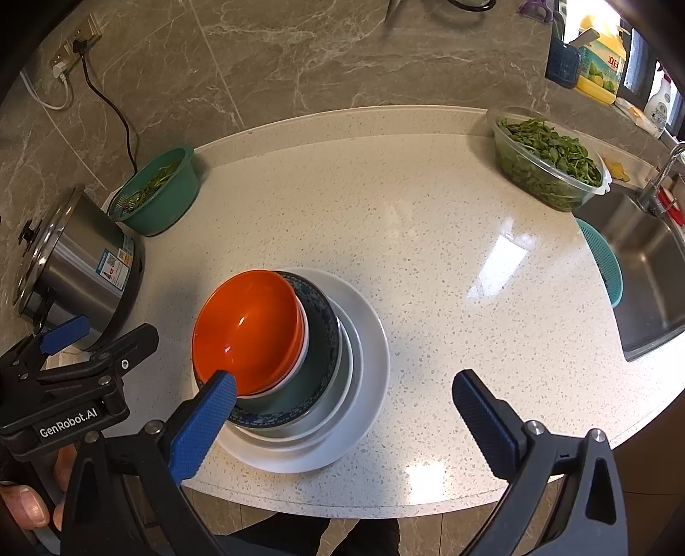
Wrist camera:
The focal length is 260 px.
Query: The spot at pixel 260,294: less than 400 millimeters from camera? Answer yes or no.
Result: Yes
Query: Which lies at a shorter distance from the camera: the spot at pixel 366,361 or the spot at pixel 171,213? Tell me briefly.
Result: I'd say the spot at pixel 366,361.
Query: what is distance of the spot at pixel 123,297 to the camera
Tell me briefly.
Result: 327 millimeters from the camera.
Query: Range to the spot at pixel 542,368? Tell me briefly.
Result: I'd estimate 227 millimeters.
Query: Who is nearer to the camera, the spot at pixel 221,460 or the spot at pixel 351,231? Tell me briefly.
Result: The spot at pixel 221,460 is nearer.
